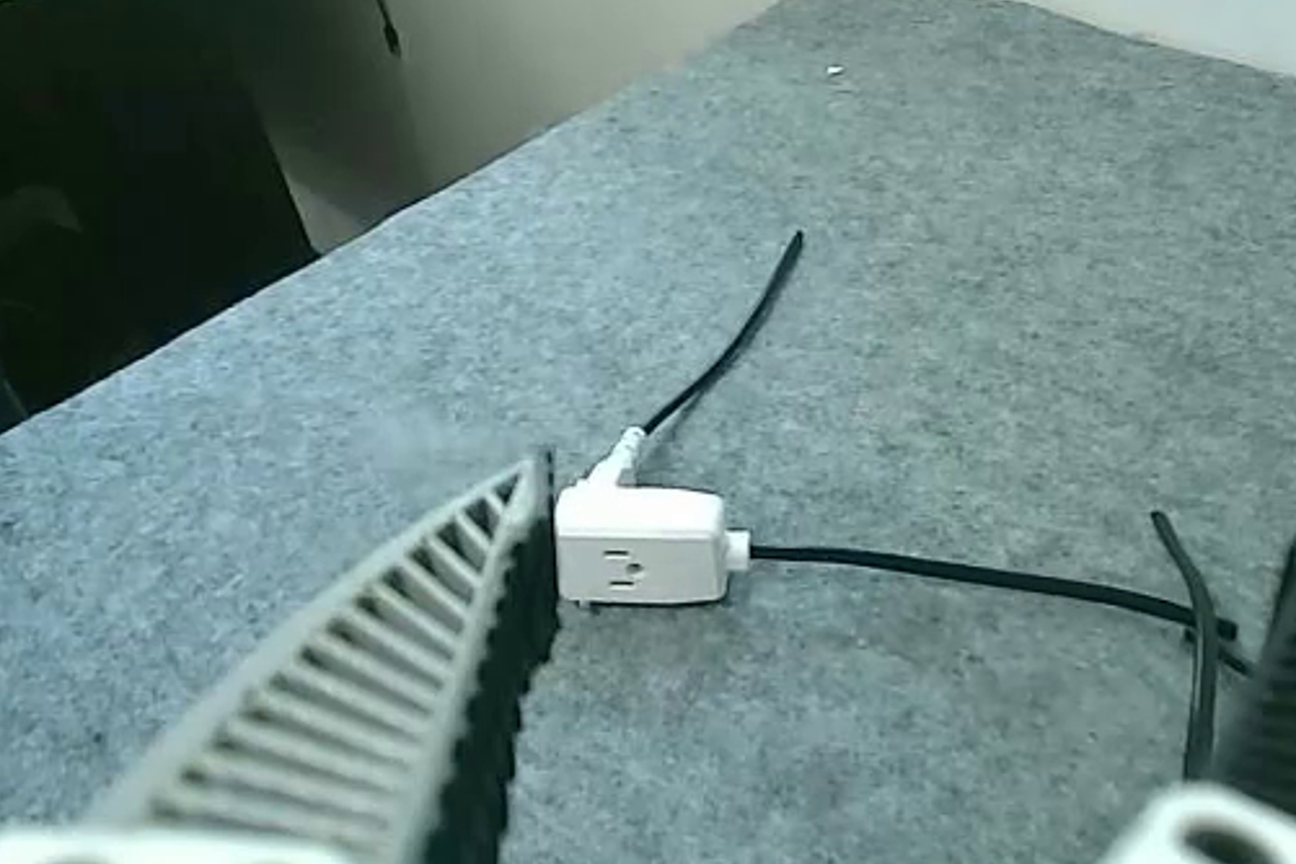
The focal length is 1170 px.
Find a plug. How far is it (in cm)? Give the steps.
Location: (635, 547)
Opposite edges: (648, 602), (654, 489)
Size in pixels = √((654 − 648)² + (602 − 489)²) = 113 px
Actual size ≈ 3.1 cm
Distance from the camera = focal length × actual size ÷ size in pixels = 1170 × 3.1 ÷ 113 = 32.1 cm
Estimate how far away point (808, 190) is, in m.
0.497
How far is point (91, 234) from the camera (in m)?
1.297
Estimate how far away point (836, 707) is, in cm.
30.6
